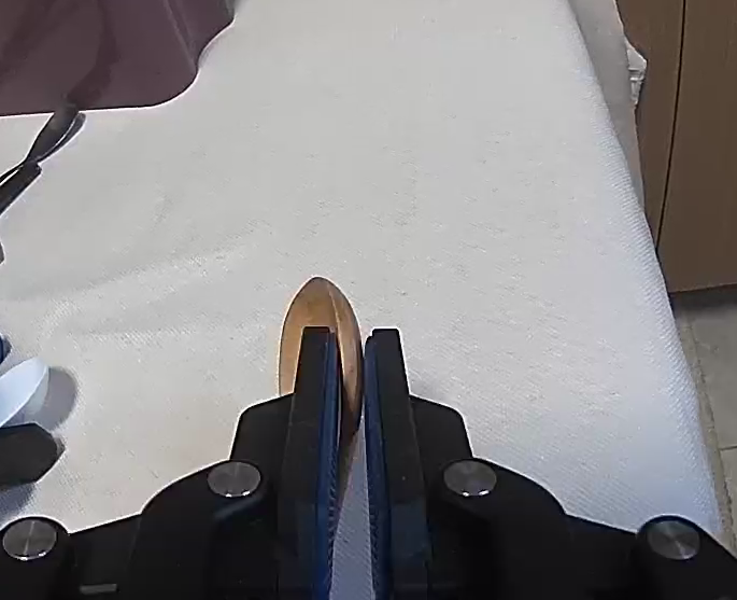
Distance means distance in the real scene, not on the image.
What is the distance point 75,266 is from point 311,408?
159 millimetres

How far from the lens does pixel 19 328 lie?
0.207 m

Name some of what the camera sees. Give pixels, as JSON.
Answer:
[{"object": "wooden spoon", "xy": [319, 309]}]

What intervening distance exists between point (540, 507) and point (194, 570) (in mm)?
42

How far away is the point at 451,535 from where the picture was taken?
0.080m

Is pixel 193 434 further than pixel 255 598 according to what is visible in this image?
Yes

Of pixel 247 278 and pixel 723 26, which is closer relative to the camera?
pixel 247 278

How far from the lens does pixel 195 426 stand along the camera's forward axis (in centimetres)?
17.3

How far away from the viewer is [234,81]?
0.273 meters

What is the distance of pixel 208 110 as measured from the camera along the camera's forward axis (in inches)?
10.37

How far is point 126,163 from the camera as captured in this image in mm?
253

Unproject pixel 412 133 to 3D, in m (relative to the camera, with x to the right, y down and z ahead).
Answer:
(0.016, -0.058, 0.228)

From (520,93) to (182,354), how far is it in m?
0.149

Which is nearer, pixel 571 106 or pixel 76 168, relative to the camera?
pixel 571 106

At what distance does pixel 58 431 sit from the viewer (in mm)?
179

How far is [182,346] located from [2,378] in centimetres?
5.8

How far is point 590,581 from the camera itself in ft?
0.239

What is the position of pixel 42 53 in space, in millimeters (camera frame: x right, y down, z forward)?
(-149, -107, 259)
